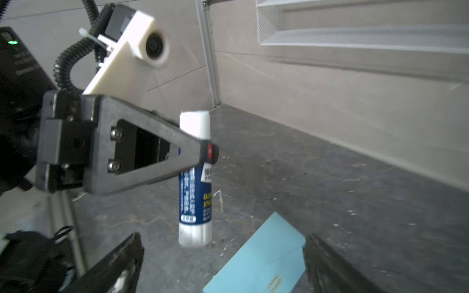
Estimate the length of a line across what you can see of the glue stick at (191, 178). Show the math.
True span ≈ 2.4 cm
Edges: (178, 178), (211, 179)
Span in the image = sqrt((211 - 178)^2 + (179 - 178)^2) = 33 px
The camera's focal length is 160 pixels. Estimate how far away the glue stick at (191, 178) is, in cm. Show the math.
Distance from the camera = focal length * true span / span in the image = 160 * 2.4 / 33 = 11.6 cm
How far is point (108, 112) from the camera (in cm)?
11.6
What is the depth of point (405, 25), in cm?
35.2
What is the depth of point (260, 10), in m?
0.432
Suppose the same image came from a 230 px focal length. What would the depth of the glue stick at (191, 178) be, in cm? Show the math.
Distance from the camera = focal length * true span / span in the image = 230 * 2.4 / 33 = 16.7 cm
